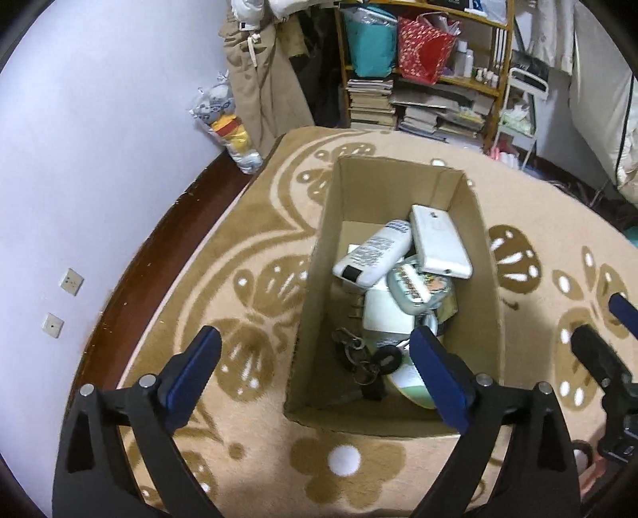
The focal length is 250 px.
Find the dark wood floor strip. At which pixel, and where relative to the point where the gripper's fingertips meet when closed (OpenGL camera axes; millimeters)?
(160, 271), offset (-681, -13, -796)

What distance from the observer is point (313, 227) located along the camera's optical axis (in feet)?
1.132

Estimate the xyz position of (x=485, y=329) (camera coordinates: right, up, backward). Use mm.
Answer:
(131, -53, -151)

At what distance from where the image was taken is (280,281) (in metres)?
0.306

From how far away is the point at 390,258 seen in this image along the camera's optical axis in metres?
0.222

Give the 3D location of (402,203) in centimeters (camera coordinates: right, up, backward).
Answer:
(10.3, 6.8, -27.5)

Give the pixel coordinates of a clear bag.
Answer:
(227, 116)

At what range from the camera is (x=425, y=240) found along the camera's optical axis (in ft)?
0.704

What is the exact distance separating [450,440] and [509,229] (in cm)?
30.2

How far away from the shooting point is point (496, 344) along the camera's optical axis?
13.1 centimetres

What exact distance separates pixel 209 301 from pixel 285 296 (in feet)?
0.350

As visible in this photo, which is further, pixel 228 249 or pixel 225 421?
pixel 228 249

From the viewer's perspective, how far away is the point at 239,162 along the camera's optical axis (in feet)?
3.529

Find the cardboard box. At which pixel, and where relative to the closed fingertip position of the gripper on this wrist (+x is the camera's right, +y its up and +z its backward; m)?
(315,279), offset (0.000, 0.020, -0.058)

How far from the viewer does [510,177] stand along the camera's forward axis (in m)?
0.348

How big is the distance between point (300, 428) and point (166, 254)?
1025 mm

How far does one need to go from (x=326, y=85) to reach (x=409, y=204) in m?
0.974

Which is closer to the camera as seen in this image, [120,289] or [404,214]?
[404,214]

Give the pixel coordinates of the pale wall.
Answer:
(100, 140)

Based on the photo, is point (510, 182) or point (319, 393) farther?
point (510, 182)

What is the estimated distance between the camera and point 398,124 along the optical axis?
948 millimetres
